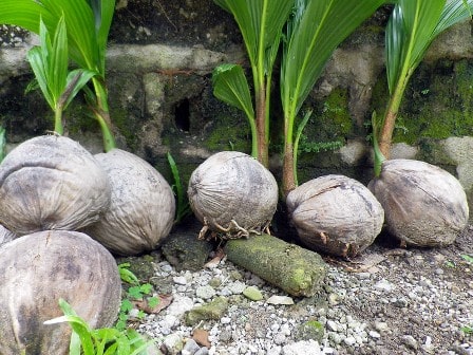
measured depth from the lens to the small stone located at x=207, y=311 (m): 1.33
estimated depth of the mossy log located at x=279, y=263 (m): 1.41
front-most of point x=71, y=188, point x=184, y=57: point x=71, y=188
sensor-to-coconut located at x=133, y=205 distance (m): 1.48
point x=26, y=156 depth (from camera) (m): 1.34
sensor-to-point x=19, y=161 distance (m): 1.33
